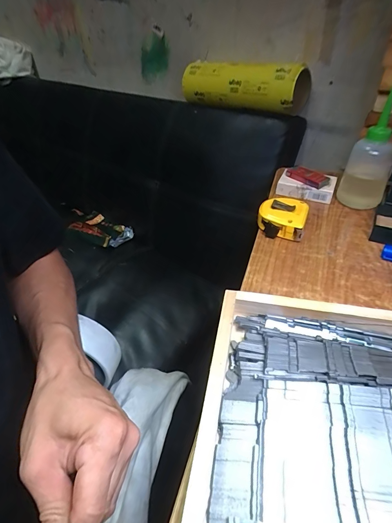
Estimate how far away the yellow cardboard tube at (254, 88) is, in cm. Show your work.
Opposite edges: (181, 86), (310, 89)
Actual size: about 31.6 cm
Apparent size = sqrt((310 - 181)^2 + (89 - 86)^2) = 129 px
Focal length: about 300 px
Distance = focal length * actual size / apparent size = 300 * 31.6 / 129 = 73.5 cm
